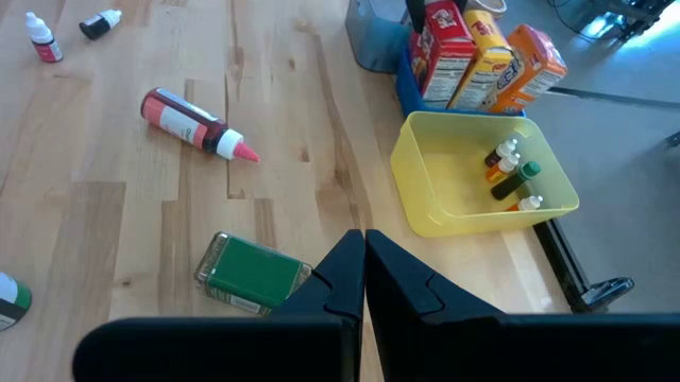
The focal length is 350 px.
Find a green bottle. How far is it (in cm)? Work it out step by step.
Location: (527, 171)
Endpoints: (493, 196), (538, 163)
Size in the image = sqrt((538 - 493)^2 + (196 - 163)^2) = 56 px
True size ≈ 6.6 cm
Distance = focal length * true size / size in the image = 350 * 6.6 / 56 = 41.2 cm
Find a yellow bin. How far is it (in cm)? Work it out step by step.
Location: (447, 141)
Endpoints: (395, 177), (557, 161)
Size in the image = sqrt((557 - 395)^2 + (177 - 161)^2) = 163 px
True size ≈ 18.9 cm
Distance = focal length * true size / size in the image = 350 * 18.9 / 163 = 40.6 cm
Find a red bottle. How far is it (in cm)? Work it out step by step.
Location: (168, 111)
Endpoints: (143, 98), (259, 159)
Size in the image = sqrt((259 - 143)^2 + (159 - 98)^2) = 131 px
True size ≈ 12.0 cm
Distance = focal length * true size / size in the image = 350 * 12.0 / 131 = 32.1 cm
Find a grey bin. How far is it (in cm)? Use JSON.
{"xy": [376, 21], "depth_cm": 42.3}
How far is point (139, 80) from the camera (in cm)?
37.2
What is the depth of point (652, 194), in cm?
168.4
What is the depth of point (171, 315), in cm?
26.9
